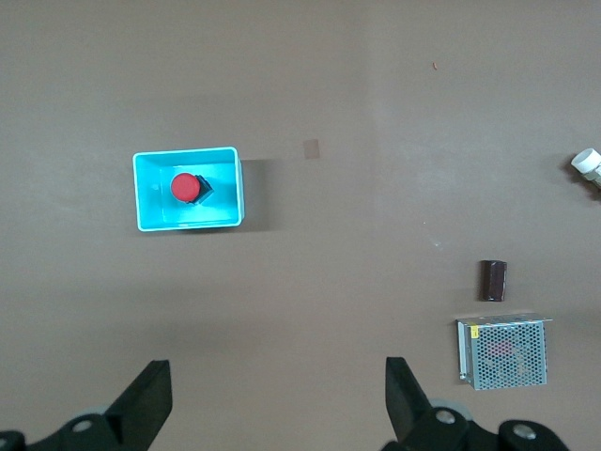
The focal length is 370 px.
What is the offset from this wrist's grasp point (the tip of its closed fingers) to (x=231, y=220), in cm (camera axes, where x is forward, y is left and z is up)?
(39.5, 10.0, 7.6)

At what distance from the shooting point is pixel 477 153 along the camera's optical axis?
56.4cm

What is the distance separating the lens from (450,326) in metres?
0.576

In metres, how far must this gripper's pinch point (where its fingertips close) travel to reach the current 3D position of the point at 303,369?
0.447

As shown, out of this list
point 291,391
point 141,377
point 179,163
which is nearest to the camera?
point 141,377

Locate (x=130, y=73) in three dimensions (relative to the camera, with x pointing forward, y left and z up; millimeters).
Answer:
(563, 270, 243)

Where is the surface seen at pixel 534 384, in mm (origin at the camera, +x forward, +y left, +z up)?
(546, -351, -235)

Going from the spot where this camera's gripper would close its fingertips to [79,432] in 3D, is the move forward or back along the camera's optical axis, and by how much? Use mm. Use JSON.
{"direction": "back", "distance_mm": 65}

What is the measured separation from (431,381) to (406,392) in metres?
0.526

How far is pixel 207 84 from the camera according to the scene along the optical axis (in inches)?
22.16

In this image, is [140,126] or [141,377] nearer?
[141,377]

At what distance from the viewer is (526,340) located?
0.542 meters

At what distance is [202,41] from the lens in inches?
22.03

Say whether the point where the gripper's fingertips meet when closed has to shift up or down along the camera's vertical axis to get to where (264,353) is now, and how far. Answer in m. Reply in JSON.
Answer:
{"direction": "down", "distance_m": 0.136}

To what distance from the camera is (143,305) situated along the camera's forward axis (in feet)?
1.897

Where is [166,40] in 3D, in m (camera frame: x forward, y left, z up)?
(0.560, 0.212, 0.293)

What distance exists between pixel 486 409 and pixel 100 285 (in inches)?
25.63

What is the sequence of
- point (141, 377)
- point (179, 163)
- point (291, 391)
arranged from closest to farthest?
1. point (141, 377)
2. point (179, 163)
3. point (291, 391)

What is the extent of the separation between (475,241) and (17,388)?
2.532 feet

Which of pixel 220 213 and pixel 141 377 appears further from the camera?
pixel 220 213

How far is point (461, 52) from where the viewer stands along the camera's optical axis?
0.557 meters

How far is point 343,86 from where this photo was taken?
56.1 centimetres

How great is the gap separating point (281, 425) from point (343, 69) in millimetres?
572

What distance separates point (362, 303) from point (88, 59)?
1.878ft

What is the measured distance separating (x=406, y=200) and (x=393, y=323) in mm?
195

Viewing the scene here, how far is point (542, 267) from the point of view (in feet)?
1.874
